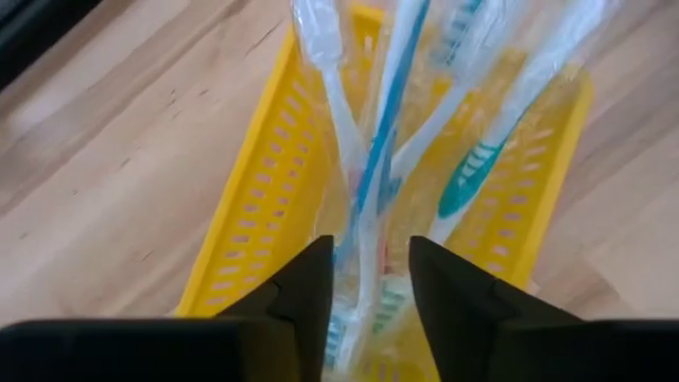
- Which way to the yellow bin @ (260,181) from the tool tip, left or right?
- It's left for the yellow bin @ (260,181).
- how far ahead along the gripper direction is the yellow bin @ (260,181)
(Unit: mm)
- Estimated 35 mm.
